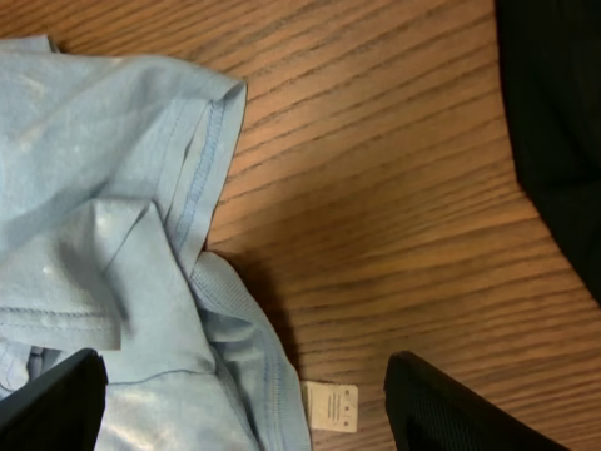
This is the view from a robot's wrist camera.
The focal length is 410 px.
[request] Would a 8in advance of the TCP along its approach vector fall short of the cloth at (31,198)? Answer yes or no.
[reply] no
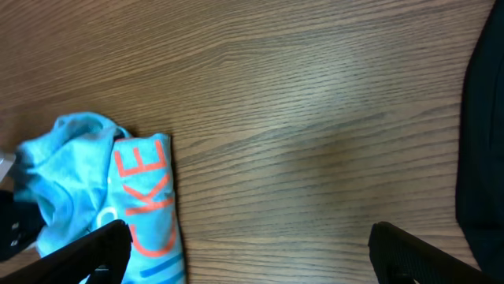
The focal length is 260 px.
[request] Would a 14in advance of the TCP along its approach vector fall short of the cloth at (93,173)? Answer yes or no.
[reply] no
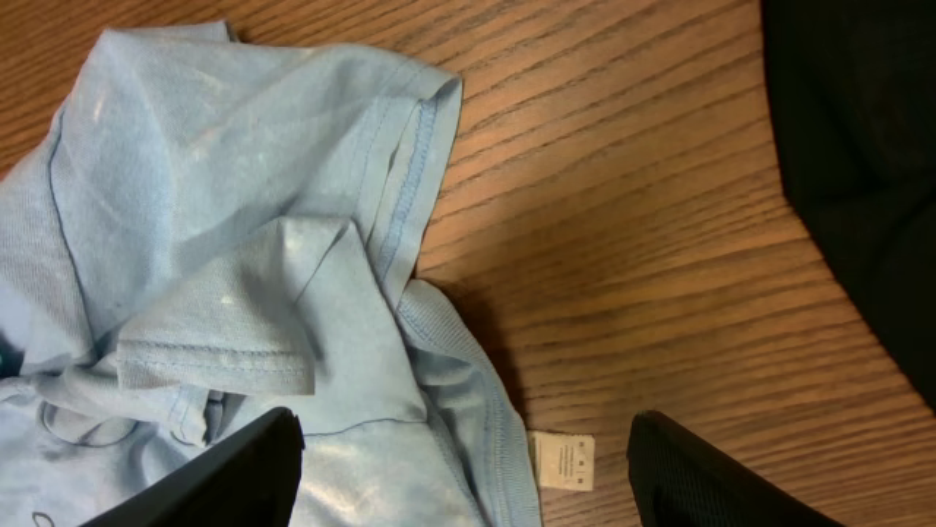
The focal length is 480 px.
[request] Would a 2in advance of the TCP along its approach vector fall short of the cloth at (220,196)? Answer yes or no.
[reply] yes
